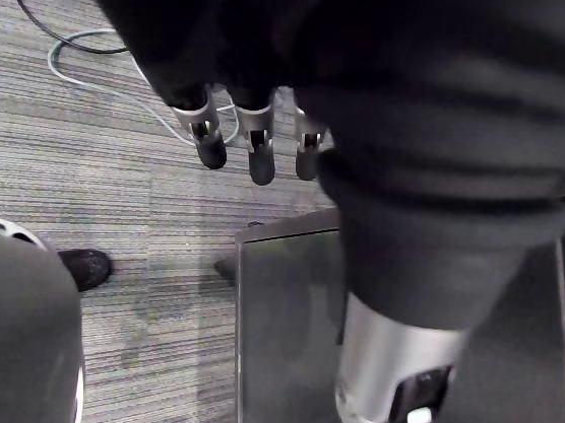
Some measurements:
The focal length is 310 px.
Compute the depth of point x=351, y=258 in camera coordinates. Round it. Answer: Roughly 7 centimeters
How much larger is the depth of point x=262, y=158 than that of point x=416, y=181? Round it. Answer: Roughly 12 centimeters
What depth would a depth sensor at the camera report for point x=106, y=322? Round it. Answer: Roughly 51 centimeters
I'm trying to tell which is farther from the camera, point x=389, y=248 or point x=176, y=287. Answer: Point x=176, y=287
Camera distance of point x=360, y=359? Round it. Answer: Roughly 8 centimeters
